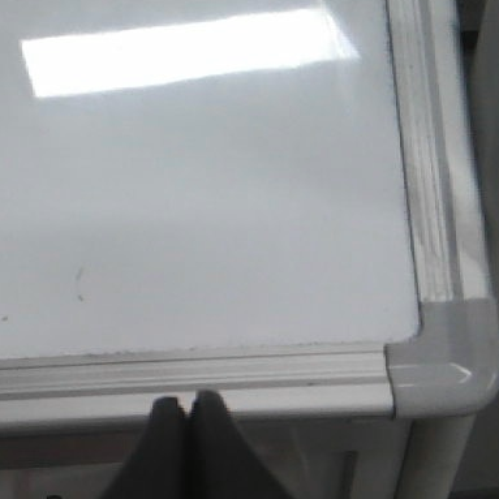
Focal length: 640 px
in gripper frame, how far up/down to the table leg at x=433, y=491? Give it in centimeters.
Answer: 10 cm down
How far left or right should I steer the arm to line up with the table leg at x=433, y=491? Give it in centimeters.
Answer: 10 cm to the right
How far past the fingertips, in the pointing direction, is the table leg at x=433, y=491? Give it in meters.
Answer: ~0.10 m
